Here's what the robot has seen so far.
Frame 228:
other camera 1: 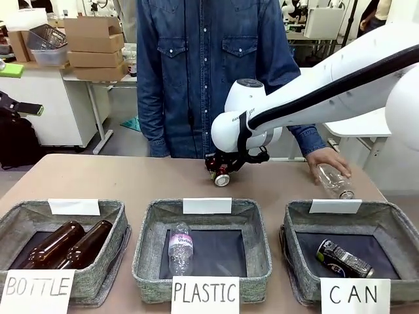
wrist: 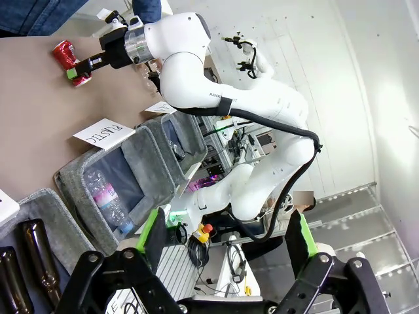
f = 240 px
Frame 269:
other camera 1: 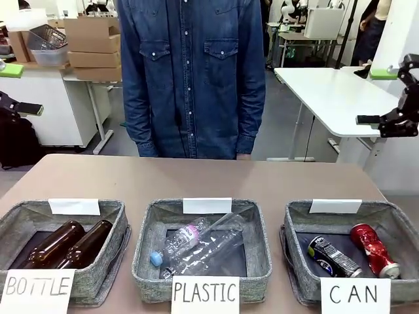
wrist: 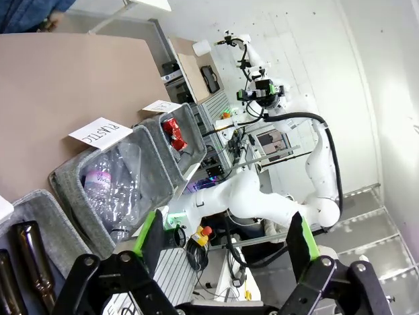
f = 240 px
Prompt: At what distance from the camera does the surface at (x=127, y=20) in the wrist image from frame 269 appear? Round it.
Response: 253cm

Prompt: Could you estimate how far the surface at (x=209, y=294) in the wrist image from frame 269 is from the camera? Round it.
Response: 106cm

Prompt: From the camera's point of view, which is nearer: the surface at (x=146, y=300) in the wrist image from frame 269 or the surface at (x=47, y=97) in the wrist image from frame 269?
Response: the surface at (x=146, y=300) in the wrist image from frame 269

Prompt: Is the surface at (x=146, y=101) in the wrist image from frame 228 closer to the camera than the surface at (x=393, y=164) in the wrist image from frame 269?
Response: yes

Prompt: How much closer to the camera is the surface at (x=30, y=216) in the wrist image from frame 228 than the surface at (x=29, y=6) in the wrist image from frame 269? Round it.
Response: 6cm

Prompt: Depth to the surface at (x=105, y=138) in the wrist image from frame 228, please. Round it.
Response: 50cm

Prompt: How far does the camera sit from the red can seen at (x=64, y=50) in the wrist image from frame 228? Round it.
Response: 47cm

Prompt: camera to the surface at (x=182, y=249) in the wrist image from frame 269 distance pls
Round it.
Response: 104cm

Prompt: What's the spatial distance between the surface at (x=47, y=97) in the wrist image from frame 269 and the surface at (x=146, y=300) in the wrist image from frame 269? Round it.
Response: 55cm

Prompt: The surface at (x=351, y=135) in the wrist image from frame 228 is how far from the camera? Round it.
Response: 334cm

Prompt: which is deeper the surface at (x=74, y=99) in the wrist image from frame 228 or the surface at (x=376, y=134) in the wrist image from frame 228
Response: the surface at (x=376, y=134) in the wrist image from frame 228

